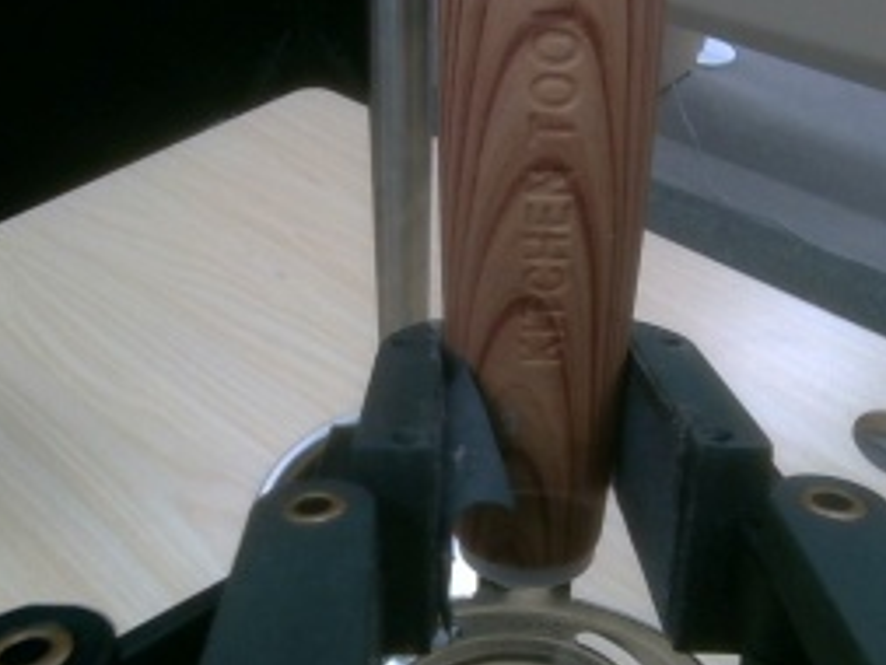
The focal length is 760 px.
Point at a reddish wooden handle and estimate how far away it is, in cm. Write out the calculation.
Pixel: (555, 176)
Edge pixels: (443, 246), (639, 246)
Size in pixels = 639 − 443 = 196 px
Actual size ≈ 2.3 cm
Distance = focal length × actual size ÷ size in pixels = 760 × 2.3 ÷ 196 = 8.9 cm
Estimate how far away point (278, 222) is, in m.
0.52
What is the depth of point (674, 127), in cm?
195.9
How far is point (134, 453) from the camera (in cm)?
38.1
